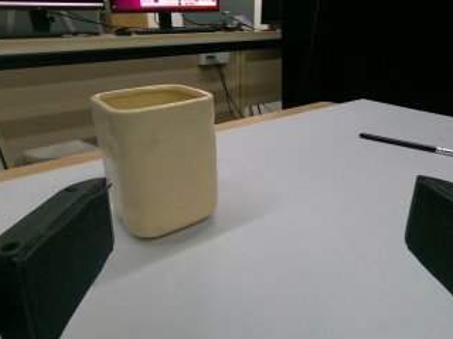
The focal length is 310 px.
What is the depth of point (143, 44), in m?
1.287
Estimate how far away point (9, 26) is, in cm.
169.9
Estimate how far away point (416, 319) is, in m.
0.179
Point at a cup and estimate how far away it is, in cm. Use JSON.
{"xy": [153, 119], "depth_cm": 21.0}
